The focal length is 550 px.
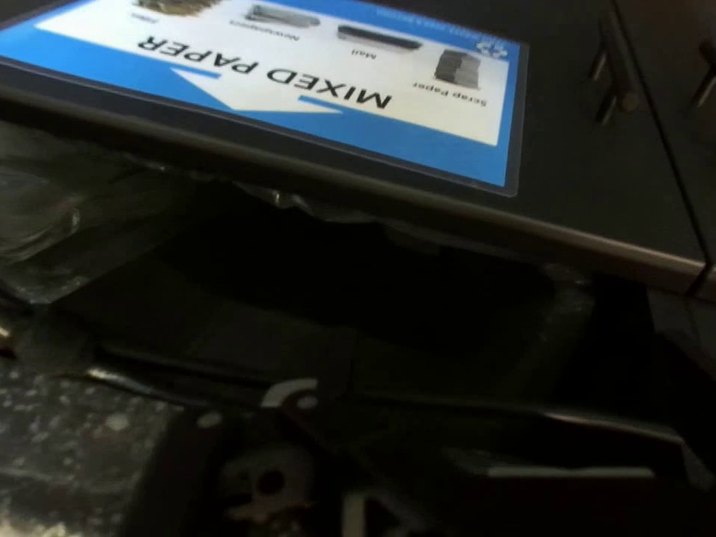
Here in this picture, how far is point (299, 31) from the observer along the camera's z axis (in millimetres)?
367

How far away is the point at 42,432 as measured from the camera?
133mm

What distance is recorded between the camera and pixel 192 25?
348 mm

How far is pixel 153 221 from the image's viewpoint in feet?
1.521

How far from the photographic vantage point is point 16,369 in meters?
0.144

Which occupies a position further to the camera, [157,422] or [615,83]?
[615,83]

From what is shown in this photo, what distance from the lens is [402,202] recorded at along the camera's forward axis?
0.836ft

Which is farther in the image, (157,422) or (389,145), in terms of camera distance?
(389,145)

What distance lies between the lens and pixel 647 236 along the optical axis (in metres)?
0.248

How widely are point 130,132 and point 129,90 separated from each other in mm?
27

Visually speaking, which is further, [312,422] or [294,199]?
[294,199]

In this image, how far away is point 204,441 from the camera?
0.098 m

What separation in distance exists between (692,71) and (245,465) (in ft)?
1.588

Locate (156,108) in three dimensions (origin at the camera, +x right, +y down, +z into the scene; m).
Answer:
(-0.096, -0.077, 0.274)

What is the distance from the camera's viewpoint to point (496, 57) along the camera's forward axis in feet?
1.265

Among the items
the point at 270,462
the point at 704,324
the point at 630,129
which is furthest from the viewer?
the point at 630,129

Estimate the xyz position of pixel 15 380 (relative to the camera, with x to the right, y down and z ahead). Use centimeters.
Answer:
(-8.4, 2.8, 14.2)

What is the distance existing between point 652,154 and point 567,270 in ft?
0.317

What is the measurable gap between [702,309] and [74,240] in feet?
1.311

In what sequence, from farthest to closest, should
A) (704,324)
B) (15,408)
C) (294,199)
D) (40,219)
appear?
(40,219), (294,199), (704,324), (15,408)

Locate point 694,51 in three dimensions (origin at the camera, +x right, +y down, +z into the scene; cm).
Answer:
(30.2, -19.5, 46.9)

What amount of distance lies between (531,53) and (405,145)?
19.2 centimetres

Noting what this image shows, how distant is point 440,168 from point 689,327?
135 millimetres
